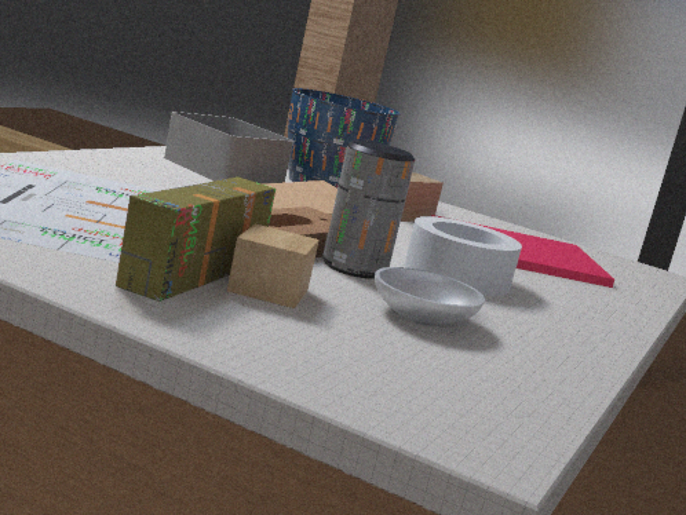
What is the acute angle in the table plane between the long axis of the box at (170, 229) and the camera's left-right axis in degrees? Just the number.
68
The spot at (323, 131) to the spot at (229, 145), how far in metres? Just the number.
0.136
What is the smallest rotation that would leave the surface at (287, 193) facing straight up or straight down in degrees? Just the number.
9
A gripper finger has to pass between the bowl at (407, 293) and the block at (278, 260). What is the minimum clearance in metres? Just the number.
0.054
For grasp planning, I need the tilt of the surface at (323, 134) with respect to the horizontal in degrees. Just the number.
83
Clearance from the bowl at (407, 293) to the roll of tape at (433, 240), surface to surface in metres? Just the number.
0.072
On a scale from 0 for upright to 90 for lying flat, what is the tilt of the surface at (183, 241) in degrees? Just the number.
0
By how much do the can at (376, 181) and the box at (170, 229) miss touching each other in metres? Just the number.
0.071
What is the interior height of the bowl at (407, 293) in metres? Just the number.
0.025
